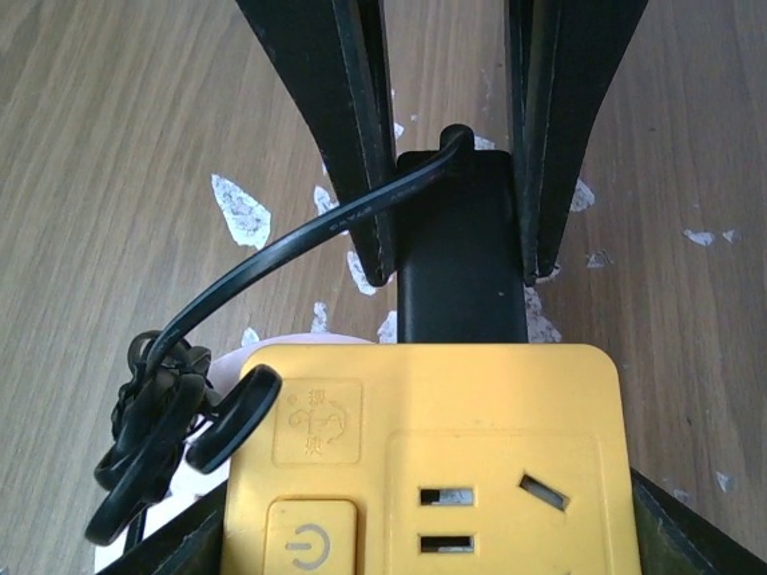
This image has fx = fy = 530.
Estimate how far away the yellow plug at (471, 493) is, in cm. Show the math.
Physical size ≈ 5.7 cm
Edge pixels: (229, 493), (630, 493)
Apparent size = 630 - 229 = 401 px
Depth = focal length · physical size / apparent size = 530 · 5.7 / 401 = 7.5 cm
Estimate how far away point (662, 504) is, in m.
0.074
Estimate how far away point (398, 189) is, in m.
0.078
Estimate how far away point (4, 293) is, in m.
0.180
